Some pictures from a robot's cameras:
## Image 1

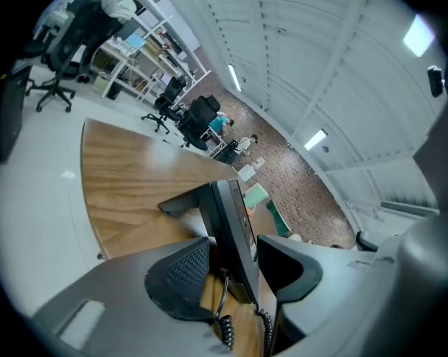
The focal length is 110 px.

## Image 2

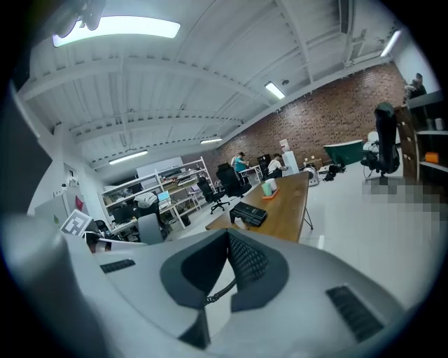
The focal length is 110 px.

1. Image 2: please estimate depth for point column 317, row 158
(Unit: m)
2.59
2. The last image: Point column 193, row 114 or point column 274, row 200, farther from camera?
point column 193, row 114
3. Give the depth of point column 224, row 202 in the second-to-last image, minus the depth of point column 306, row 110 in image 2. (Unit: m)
-2.28
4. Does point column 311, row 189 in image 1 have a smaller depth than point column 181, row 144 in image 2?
yes
